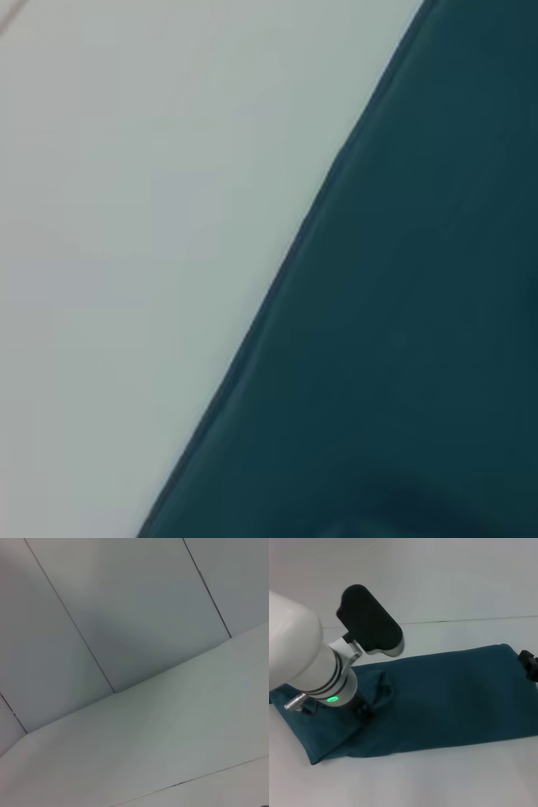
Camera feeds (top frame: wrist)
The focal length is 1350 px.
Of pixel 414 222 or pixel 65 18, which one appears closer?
pixel 414 222

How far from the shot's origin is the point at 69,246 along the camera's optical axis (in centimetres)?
34.0

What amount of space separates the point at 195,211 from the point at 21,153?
54 millimetres

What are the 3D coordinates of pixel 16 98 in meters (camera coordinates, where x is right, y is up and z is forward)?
(-0.065, 0.044, 0.367)

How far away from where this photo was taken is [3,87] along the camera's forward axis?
370 millimetres

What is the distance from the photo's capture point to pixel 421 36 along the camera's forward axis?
33.0cm

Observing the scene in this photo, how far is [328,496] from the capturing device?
0.937ft

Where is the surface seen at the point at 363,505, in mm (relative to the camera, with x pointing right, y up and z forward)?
(20, -50, 282)

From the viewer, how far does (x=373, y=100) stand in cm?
32.8

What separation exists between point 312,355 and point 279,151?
5.6 cm

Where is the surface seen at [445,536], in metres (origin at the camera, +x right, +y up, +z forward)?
(0.036, -0.055, 0.271)

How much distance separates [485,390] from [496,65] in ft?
0.270

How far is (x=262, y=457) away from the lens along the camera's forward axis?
0.295 metres

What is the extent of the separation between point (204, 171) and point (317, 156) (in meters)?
0.029

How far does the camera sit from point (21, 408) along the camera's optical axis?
12.72 inches

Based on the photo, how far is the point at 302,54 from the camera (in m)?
0.343

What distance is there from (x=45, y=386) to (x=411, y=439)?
0.091 m

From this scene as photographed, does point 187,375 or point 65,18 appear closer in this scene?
point 187,375

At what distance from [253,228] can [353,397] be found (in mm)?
52

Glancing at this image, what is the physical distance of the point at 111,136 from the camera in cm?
35.1
